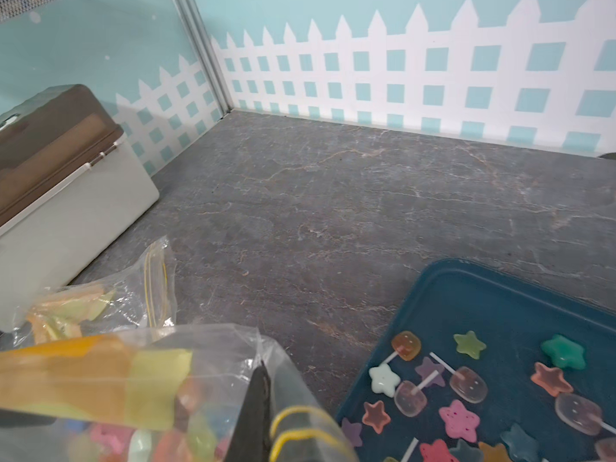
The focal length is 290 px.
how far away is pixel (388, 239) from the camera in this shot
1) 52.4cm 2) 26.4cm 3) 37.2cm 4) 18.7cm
3
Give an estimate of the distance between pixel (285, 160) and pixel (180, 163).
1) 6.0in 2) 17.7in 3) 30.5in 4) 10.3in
4
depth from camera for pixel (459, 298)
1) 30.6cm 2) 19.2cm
1
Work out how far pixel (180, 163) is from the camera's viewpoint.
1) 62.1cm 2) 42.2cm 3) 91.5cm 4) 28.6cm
1
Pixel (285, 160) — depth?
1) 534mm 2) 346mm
1
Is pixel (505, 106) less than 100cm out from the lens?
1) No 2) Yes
2
